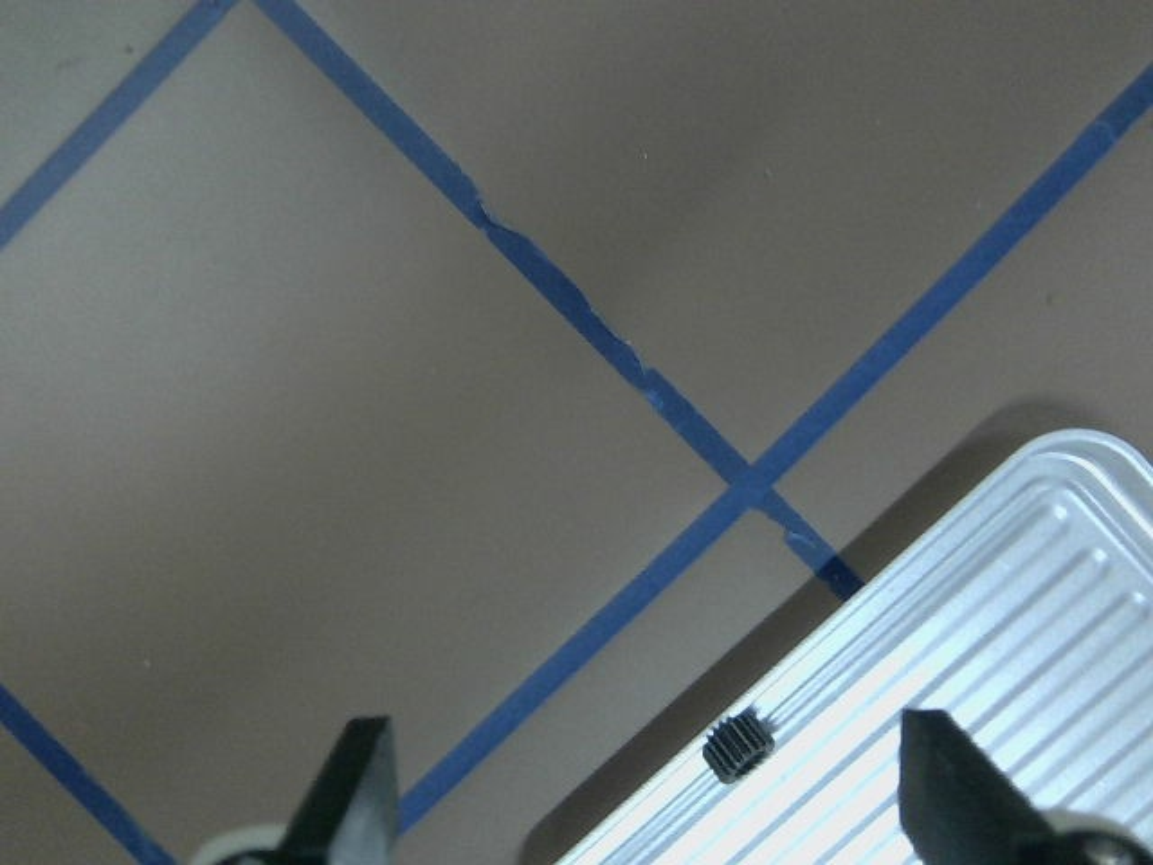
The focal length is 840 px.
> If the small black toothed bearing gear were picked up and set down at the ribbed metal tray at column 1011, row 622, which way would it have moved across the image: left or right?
right
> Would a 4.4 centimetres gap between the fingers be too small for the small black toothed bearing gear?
No
